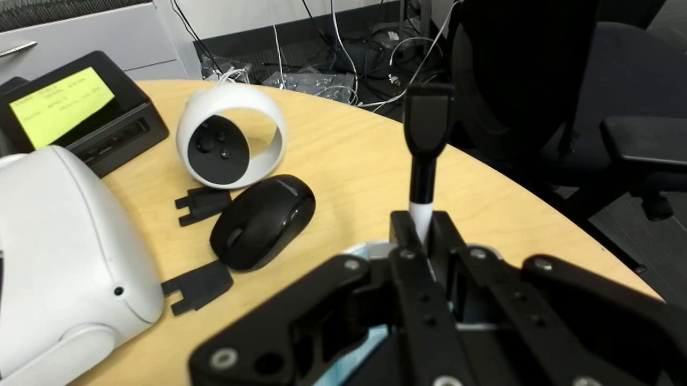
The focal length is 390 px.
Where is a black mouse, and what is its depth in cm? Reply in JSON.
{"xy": [265, 217], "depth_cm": 31.7}
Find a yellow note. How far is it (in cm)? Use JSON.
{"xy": [53, 109], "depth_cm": 36.1}
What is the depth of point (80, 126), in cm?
34.8
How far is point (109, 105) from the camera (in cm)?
36.2
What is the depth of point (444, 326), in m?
0.09
